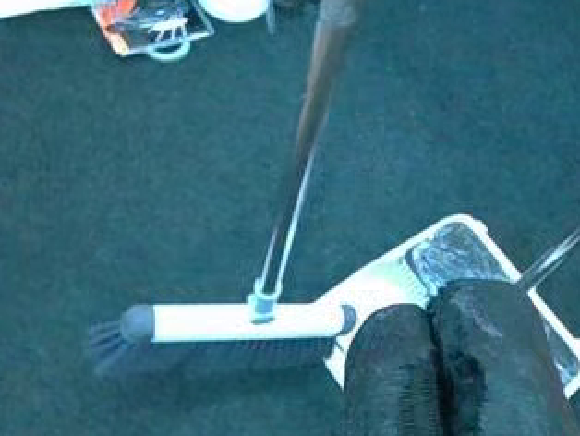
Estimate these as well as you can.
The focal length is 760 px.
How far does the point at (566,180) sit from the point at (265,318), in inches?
Approximately 19 inches.

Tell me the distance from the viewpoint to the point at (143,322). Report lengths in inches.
The point at (143,322) sits about 27 inches away.

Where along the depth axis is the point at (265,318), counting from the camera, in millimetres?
Roughly 705 millimetres from the viewpoint.

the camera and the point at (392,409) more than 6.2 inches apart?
No.

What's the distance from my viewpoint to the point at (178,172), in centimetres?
92 centimetres from the camera.

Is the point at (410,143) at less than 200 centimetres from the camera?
Yes.

